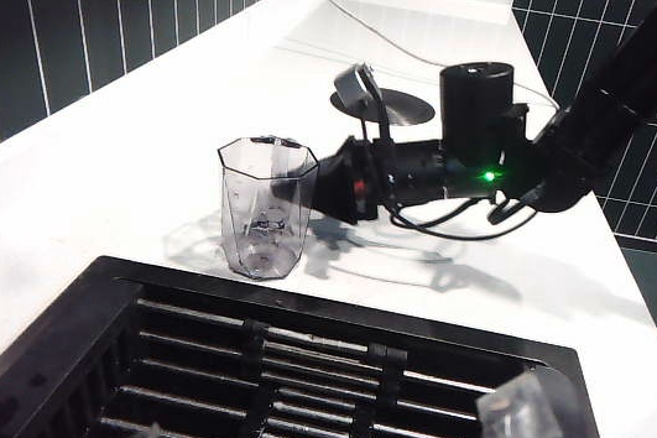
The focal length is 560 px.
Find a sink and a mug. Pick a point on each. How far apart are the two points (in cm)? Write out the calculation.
Sink: pixel (322, 360), depth ≈ 43.7 cm
Mug: pixel (265, 206), depth ≈ 43.8 cm
Difference across the image ≈ 12.9 cm
Depth difference = 43.8 - 43.7 = 0.1 cm
Total distance = sqrt(difference across the image^2 + depth difference^2) = sqrt(12.9^2 + 0.1^2) = 12.9 cm
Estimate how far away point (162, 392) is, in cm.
44.2
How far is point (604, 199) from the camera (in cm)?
201.4
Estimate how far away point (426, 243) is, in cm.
56.2
